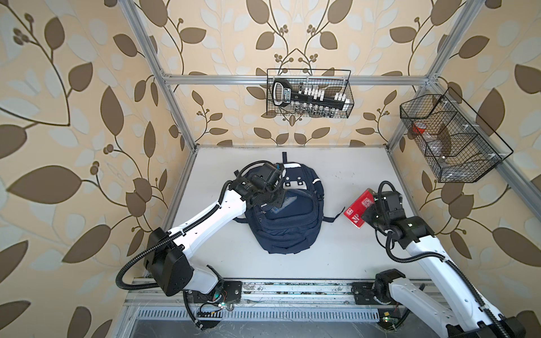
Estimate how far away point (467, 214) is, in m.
0.761
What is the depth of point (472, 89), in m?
0.736
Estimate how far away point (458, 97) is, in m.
0.762
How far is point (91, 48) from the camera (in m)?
0.618
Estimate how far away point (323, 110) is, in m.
0.889
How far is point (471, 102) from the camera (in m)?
0.726
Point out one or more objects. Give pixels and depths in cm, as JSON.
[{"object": "aluminium cage frame", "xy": [532, 202], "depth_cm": 53.8}, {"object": "black socket wrench set", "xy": [300, 98], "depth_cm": 86.5}]
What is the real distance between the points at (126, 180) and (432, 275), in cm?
95.9
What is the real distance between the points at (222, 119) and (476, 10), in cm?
110.8
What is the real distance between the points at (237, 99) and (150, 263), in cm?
80.2
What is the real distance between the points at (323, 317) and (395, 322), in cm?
24.2
